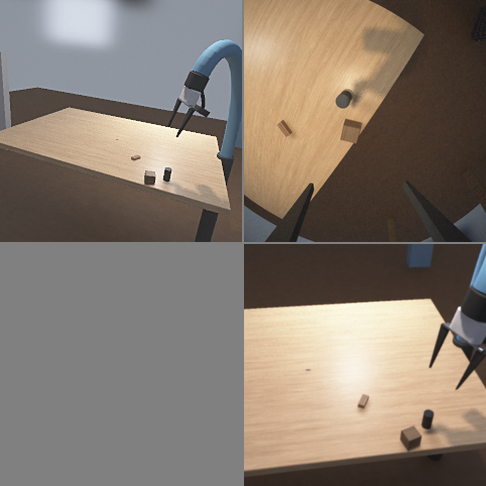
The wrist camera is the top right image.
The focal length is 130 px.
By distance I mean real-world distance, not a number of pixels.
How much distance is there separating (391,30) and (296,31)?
9.46 inches

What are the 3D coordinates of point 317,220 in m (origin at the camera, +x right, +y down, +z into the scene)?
(-0.877, 1.987, 1.931)

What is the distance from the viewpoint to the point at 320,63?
0.930 feet

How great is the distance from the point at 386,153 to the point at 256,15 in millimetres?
1391

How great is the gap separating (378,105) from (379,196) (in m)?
1.646

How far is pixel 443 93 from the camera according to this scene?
42.16 inches

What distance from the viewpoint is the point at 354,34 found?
0.854 feet

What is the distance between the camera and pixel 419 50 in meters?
0.931

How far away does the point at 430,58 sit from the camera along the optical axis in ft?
3.130

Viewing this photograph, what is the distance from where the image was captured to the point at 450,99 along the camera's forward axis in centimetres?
109.4

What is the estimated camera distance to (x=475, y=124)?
3.948 feet

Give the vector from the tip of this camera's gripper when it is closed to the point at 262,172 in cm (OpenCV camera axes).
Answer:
(-45.9, 17.7, 32.0)

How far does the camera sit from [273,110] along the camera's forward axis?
1.064ft

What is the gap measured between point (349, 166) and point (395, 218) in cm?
159.1

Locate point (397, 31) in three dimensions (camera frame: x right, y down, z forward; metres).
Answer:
(0.083, -0.215, 0.258)

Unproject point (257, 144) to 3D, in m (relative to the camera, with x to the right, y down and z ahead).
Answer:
(-0.404, 0.091, 0.370)

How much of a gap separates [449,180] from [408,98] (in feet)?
4.799

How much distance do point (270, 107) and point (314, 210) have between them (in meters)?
2.221

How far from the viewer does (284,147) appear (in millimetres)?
372

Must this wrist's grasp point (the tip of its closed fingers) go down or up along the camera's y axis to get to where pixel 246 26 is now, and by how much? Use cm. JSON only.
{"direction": "up", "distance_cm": 37.2}

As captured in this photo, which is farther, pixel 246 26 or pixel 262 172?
pixel 262 172
